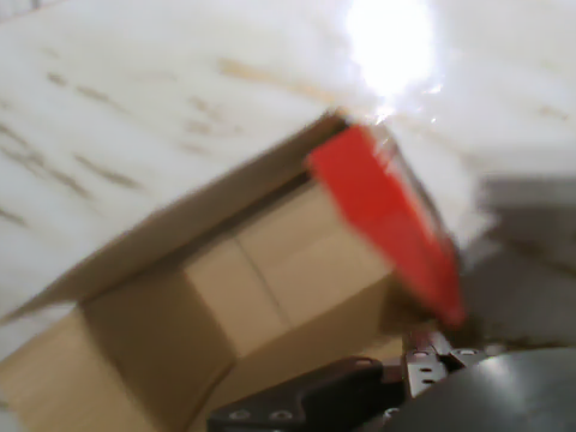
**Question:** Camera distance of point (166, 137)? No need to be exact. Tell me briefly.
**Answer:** About 0.49 m from the camera.

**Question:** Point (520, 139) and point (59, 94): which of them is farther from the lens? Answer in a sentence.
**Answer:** It would be point (59, 94).

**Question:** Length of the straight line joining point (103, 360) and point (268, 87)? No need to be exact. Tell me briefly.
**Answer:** Straight line: 0.24 m.

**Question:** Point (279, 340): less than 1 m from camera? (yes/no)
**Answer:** yes

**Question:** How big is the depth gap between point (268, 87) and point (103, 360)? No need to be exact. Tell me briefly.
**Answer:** Looks like 0.08 m.

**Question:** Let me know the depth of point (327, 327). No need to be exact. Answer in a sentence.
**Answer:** The depth is 0.43 m.

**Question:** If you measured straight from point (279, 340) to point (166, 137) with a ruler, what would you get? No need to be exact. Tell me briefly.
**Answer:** roughly 0.20 m

